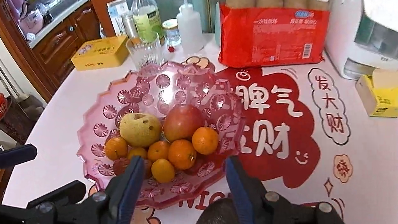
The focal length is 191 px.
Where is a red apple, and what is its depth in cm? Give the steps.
Pixel: (183, 123)
Endpoints: (166, 138), (196, 108)
Size in the image = √((196 - 166)² + (138 - 108)²) = 42 px
True size ≈ 6.6 cm
Distance = focal length · true size / size in the image = 191 · 6.6 / 42 = 30.0 cm
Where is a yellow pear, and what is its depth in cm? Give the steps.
Pixel: (140, 129)
Endpoints: (119, 129), (161, 131)
Size in the image = √((161 - 119)² + (131 - 129)²) = 42 px
True size ≈ 7.1 cm
Distance = focal length · true size / size in the image = 191 · 7.1 / 42 = 32.3 cm
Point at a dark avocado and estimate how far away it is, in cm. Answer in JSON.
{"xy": [215, 222], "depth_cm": 20.2}
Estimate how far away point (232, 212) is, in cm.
20.5
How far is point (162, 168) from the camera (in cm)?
25.6
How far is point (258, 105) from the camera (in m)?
0.363
